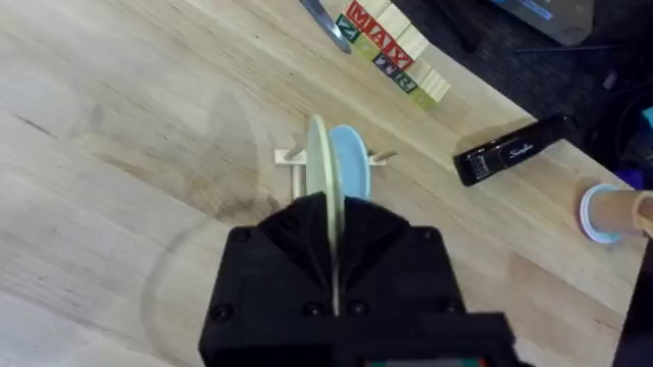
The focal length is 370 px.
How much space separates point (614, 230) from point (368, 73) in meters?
0.375

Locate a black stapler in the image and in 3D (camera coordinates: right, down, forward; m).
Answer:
[510,153], at (0.199, -0.028, 0.413)

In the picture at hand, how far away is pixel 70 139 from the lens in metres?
0.347

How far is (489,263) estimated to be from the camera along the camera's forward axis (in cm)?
46.5

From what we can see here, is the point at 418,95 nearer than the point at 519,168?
Yes

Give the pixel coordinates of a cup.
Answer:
(612,212)

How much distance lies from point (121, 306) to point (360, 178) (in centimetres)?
25.1

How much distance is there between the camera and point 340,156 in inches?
13.78

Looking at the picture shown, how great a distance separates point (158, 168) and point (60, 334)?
0.168 metres

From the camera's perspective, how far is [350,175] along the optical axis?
33.0 cm

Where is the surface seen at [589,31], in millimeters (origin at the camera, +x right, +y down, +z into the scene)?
(1151, -657, 1661)

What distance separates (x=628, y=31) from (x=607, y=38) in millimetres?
151

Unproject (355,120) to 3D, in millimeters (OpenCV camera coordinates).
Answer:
(28, -67, 432)

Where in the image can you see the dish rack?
[291, 158]

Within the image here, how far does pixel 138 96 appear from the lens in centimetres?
36.8

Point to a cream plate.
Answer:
(320, 167)

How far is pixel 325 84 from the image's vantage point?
427mm

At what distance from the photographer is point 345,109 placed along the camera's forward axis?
431mm

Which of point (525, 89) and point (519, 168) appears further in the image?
point (525, 89)

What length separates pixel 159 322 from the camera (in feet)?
1.158

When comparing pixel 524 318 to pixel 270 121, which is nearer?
pixel 270 121
